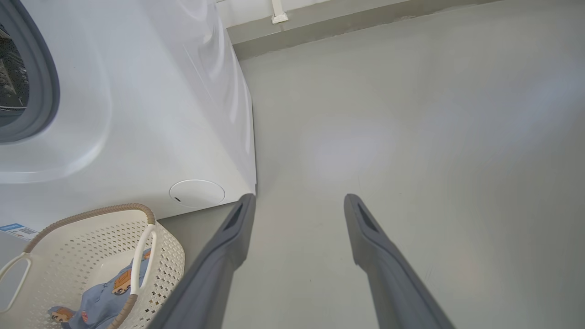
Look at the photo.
The distance between the lens and the grey gasket at 46,92 is 269 mm.
From where the picture was taken, pixel 396,78 is about 679 mm away.
In this photo, of pixel 278,149 and pixel 415,184, the one closer to the camera is pixel 415,184.
For pixel 131,35 versus pixel 322,63, closer to the camera is pixel 131,35.
Between pixel 377,127 and pixel 541,204, the one that comes first in depth is pixel 541,204.
